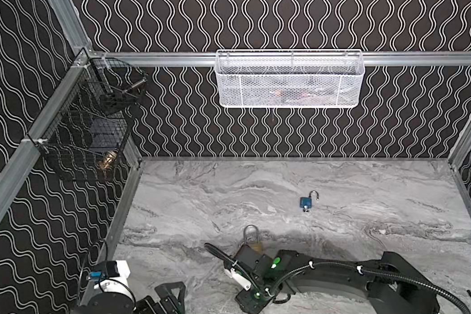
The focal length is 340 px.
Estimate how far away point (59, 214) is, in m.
0.851
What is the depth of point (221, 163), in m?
1.216
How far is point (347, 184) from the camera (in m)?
1.161
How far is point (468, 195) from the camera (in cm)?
119.1
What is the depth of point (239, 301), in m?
0.781
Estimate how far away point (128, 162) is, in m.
1.240
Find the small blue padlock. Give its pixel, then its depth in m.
(305, 202), 1.090 m
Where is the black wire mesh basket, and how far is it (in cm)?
(85, 137), 95.6 cm
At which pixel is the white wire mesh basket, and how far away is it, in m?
(265, 81), 0.616 m
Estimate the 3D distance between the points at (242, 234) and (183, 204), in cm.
23.5
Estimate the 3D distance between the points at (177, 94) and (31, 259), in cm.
61.1
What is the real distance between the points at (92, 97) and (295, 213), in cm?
71.0
